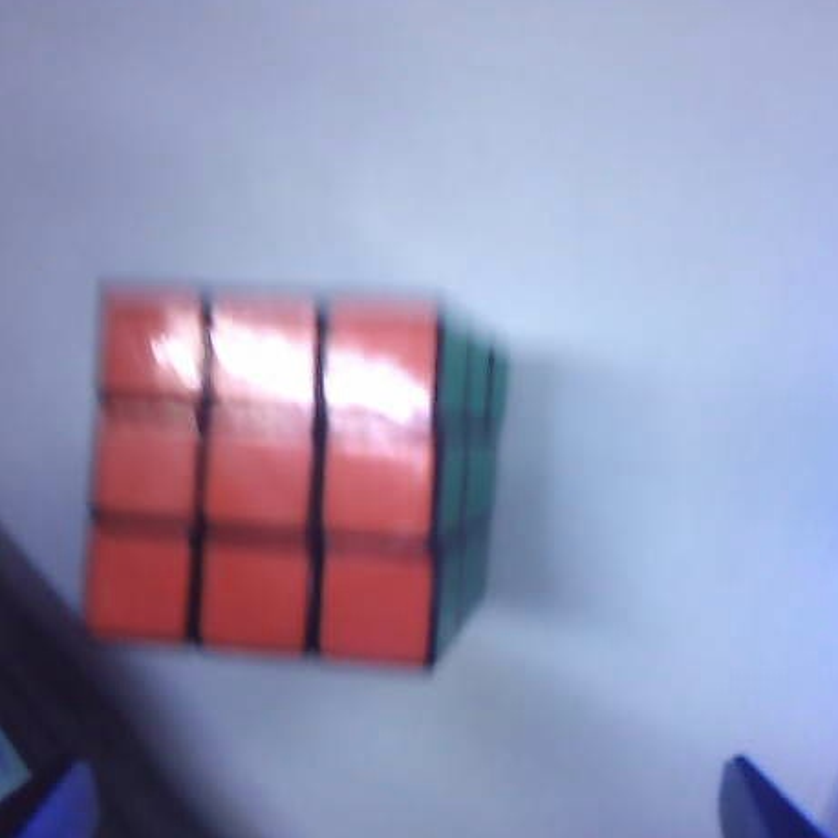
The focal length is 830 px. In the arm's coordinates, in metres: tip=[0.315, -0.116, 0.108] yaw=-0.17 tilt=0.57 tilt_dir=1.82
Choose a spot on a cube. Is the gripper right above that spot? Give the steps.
Cube: at (275, 474)
Where the gripper would land: (539, 615)
Gap right in the image ≈ -0.031 m
Gap up in the image ≈ 0.031 m
Image right, in the arm's axes = (cos(yaw), sin(yaw)) = (cos(-0.17), sin(-0.17)) = (0.986, -0.169)
Image up, in the arm's axes = (-sin(yaw), cos(yaw)) = (0.169, 0.986)
Move = gap right × image right + gap up × image up = -0.031 × (0.986, -0.169) + 0.031 × (0.169, 0.986) = (-0.025, 0.036) m
Target = tip + move = (0.315, -0.116) + (-0.025, 0.036) = (0.290, -0.080) m
Distance to move = √((-0.025)² + 0.036²) = 0.044 m
Lined up (within 0.02 m)? 0.044 ≥ 0.02, so no
